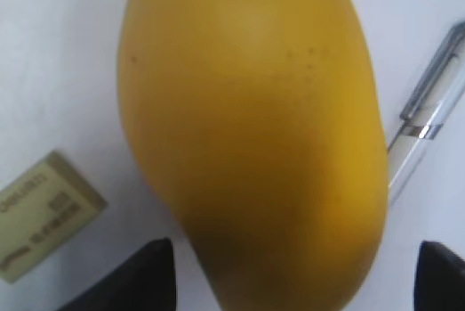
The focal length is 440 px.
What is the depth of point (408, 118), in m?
0.155
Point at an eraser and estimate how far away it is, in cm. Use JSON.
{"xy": [50, 202], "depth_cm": 12.0}
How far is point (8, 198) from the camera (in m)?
0.118
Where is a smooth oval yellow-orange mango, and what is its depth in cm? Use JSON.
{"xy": [252, 121], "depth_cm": 9.0}
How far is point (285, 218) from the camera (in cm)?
9.9
